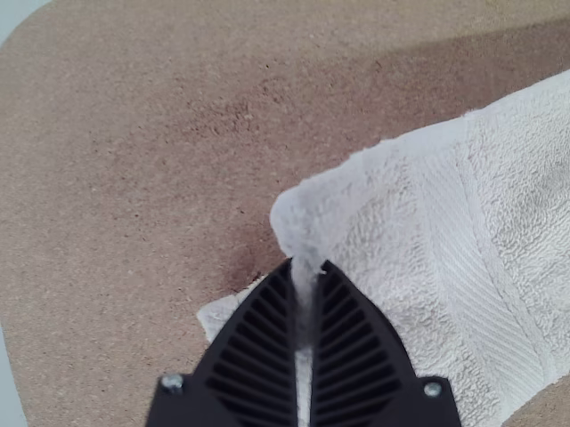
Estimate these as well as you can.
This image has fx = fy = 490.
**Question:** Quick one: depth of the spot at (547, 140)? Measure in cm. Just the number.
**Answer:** 15.1

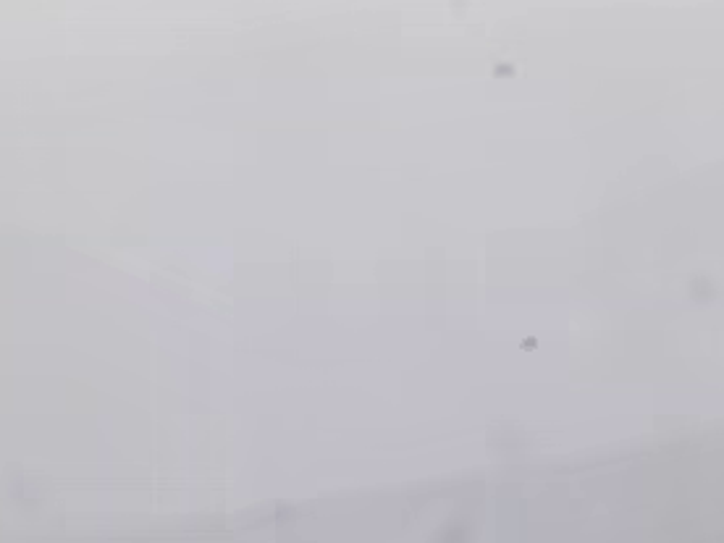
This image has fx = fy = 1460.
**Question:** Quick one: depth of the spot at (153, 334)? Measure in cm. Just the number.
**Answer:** 73.3

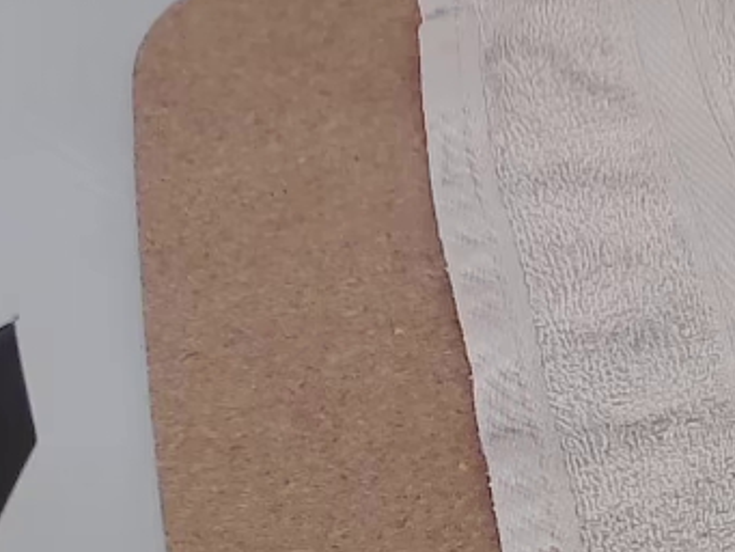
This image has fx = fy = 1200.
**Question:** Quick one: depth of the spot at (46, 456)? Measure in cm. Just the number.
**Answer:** 29.6

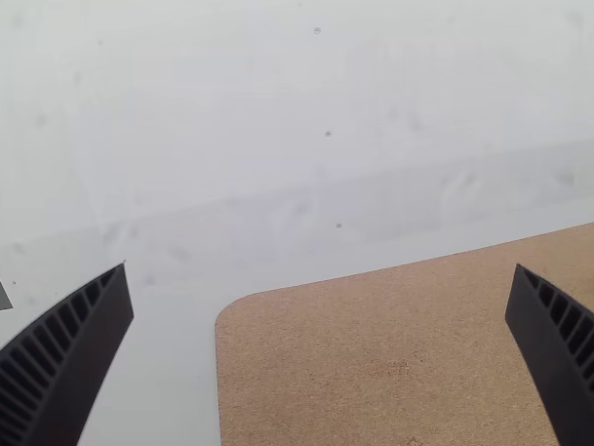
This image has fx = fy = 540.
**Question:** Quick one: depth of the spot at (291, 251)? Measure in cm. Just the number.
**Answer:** 80.9

